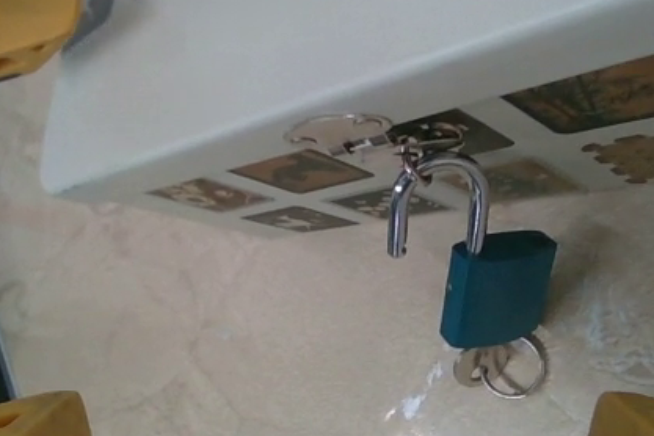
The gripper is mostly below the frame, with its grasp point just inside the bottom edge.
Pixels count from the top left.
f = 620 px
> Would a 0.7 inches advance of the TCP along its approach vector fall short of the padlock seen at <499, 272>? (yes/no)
Yes
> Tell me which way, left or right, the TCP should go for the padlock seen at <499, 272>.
Hmm, right.
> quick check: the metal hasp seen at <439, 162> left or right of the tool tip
Right.
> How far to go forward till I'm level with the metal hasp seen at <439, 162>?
Approximately 4.2 centimetres.
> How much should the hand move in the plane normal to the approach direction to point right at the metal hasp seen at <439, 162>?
You'd move 1.9 centimetres right and 2.5 centimetres up.
